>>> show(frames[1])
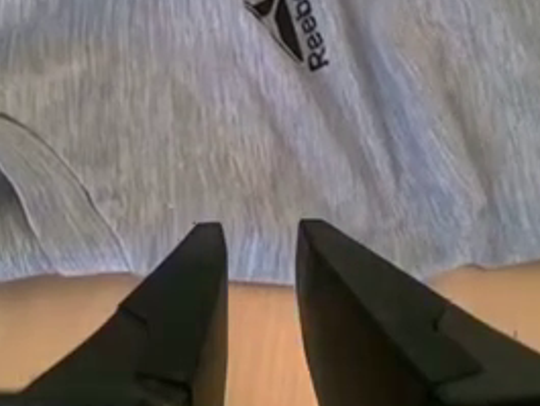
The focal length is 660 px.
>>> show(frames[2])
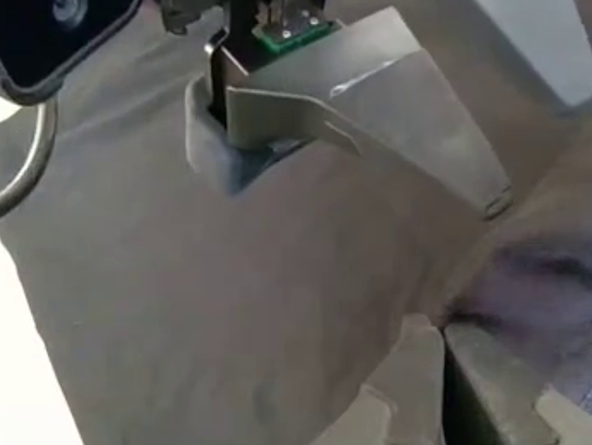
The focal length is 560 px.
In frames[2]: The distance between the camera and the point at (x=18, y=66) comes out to 12.4 centimeters.
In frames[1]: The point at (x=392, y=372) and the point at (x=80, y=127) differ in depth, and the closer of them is the point at (x=392, y=372).
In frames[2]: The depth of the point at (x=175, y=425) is 29.9 centimeters.
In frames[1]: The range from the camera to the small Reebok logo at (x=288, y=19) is 23.8 centimeters.
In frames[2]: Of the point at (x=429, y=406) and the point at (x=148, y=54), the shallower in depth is the point at (x=429, y=406).
